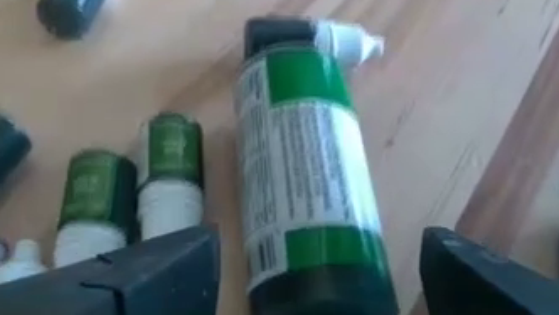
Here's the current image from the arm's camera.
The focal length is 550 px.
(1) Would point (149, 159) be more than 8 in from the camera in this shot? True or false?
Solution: false
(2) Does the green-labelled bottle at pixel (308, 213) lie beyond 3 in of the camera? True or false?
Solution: true
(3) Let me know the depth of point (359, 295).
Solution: 4.6 in from the camera.
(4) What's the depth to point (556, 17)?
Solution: Somewhere near 8.8 in.
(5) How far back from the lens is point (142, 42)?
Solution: Looks like 7.7 in.
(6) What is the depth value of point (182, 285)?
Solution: Somewhere near 3.2 in.
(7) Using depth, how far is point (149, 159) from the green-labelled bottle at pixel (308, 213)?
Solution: Close to 1.9 in.
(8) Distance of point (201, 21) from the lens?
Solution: Looks like 8.0 in.
